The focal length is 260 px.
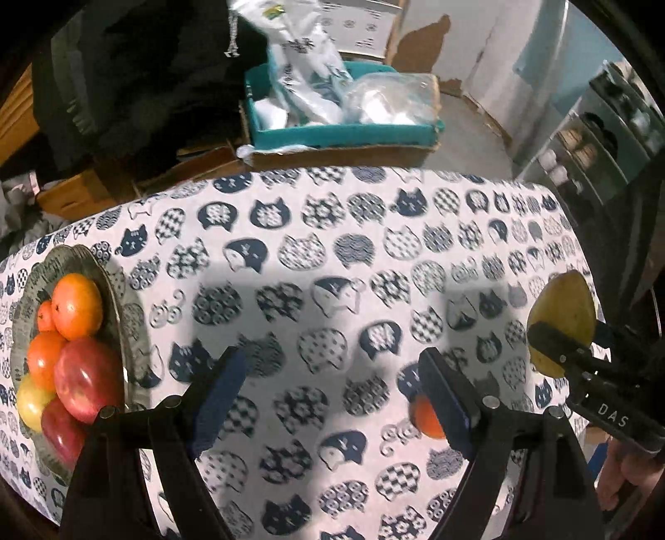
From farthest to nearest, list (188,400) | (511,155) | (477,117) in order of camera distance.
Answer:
(477,117)
(511,155)
(188,400)

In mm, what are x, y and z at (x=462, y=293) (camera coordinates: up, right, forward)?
(-14, 143, 251)

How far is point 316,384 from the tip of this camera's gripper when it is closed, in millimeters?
76

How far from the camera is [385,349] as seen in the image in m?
0.214

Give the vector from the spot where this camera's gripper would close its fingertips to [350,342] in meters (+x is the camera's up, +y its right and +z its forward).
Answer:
(-0.017, 0.017, 0.080)

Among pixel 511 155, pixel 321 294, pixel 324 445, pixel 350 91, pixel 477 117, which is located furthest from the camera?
pixel 477 117

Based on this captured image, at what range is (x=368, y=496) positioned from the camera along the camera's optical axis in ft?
0.505

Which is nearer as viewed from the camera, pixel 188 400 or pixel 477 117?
pixel 188 400

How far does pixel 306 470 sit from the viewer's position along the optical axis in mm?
156

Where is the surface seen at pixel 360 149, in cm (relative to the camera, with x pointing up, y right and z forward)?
(22.3, 5.0, 39.2)

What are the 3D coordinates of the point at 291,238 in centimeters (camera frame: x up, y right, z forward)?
(3.8, -3.6, 23.2)

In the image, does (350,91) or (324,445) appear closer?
(324,445)

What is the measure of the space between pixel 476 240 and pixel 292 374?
10.17 inches

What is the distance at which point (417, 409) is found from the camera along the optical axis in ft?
0.604

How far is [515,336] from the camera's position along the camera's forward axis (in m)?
0.240

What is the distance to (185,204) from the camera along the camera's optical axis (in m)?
0.212

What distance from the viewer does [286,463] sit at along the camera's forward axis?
15.4 centimetres

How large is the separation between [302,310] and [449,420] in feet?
0.501

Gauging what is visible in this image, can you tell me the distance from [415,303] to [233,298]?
0.537 ft

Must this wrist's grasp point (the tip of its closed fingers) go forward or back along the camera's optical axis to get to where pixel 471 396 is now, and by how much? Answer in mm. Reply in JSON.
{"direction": "back", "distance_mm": 58}

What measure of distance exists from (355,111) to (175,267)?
1.252ft

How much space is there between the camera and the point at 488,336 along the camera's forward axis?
237 millimetres

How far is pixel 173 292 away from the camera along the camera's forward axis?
185 mm

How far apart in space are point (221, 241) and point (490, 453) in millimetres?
229

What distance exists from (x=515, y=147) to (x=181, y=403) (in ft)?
5.390

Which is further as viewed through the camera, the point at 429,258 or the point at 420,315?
the point at 429,258

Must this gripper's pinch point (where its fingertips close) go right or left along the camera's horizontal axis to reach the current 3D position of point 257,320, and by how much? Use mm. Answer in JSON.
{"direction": "left", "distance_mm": 57}
